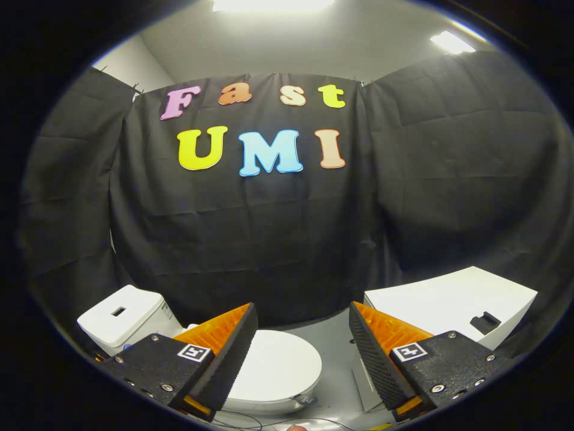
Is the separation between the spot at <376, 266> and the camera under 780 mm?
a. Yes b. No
b. No
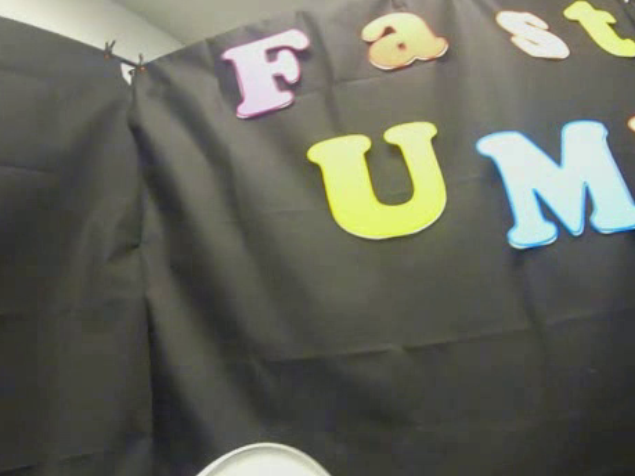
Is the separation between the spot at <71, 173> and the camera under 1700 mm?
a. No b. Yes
b. Yes
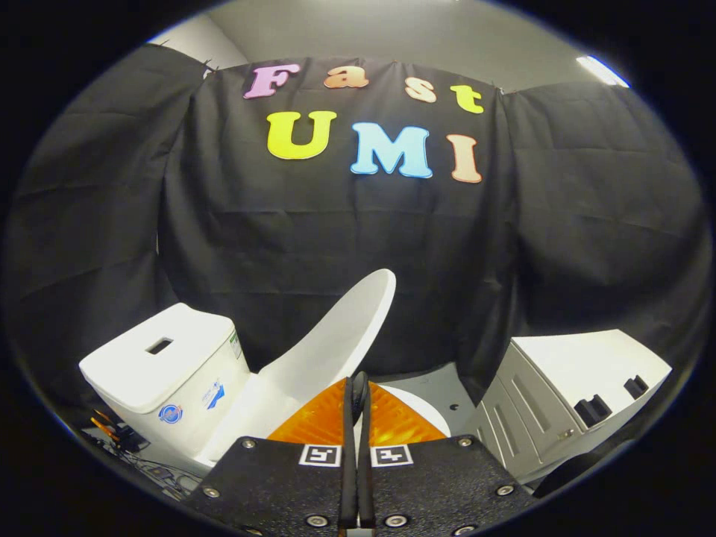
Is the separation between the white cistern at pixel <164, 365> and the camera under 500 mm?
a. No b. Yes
b. Yes
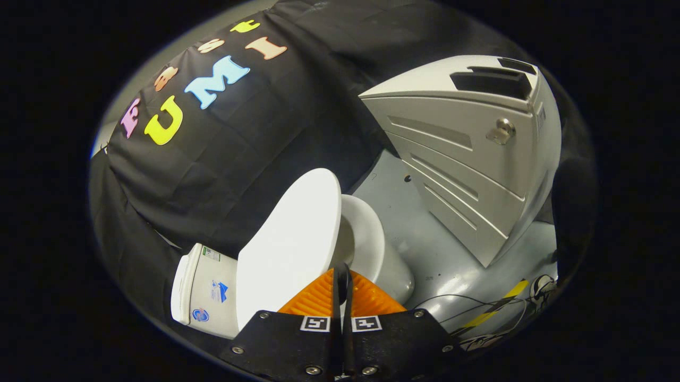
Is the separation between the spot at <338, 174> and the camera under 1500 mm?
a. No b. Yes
b. Yes
